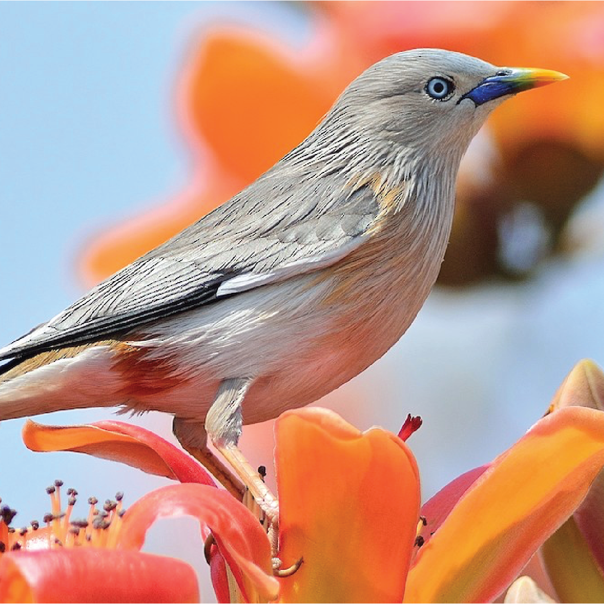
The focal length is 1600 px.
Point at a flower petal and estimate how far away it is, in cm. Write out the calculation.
Location: (117, 447)
Endpoints: (24, 427), (213, 481)
Apparent span = sqrt((213 - 24)^2 + (481 - 427)^2) = 197 px
True span ≈ 4.4 cm
Depth = focal length * true span / apparent span = 1600 * 4.4 / 197 = 35.7 cm
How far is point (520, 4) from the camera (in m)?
0.41
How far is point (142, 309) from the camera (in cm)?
40.4
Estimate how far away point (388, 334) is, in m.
0.40
